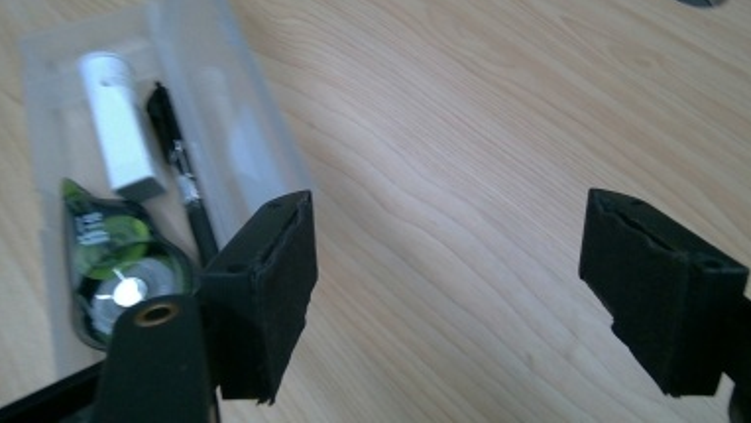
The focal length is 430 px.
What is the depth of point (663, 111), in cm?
25.6
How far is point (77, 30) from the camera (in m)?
0.278
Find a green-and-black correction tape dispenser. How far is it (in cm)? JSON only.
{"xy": [130, 268], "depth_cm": 18.9}
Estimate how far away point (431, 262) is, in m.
0.207
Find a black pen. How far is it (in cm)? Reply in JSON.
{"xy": [160, 107], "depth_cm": 23.7}
